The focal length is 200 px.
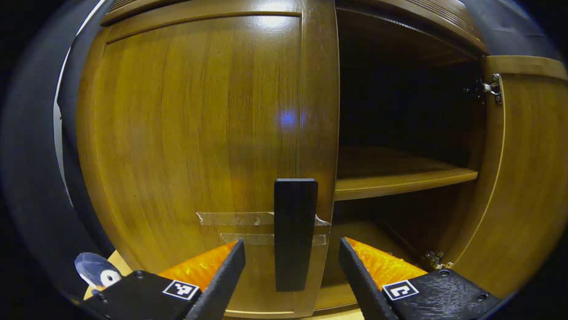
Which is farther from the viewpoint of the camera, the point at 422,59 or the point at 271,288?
the point at 422,59

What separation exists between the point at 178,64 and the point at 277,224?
0.520ft

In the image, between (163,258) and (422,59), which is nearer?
(163,258)

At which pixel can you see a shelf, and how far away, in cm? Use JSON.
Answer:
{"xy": [398, 176], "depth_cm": 20.0}

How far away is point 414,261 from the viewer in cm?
32.5

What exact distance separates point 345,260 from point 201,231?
133mm

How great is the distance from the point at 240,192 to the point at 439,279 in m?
0.15

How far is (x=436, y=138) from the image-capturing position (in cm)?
28.1

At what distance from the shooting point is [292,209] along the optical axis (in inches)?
5.26

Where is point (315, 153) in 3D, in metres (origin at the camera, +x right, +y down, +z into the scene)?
(0.025, -0.006, 0.151)

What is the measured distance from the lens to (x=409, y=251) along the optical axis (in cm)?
35.6

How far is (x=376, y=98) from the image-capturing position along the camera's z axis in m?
0.42

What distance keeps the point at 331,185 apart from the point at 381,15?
0.21 m

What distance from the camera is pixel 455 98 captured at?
220mm

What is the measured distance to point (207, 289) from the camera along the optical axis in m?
0.07

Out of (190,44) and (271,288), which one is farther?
(271,288)

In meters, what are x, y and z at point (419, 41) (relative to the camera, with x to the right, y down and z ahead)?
(0.179, -0.181, 0.170)

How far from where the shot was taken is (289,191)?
13.1 centimetres
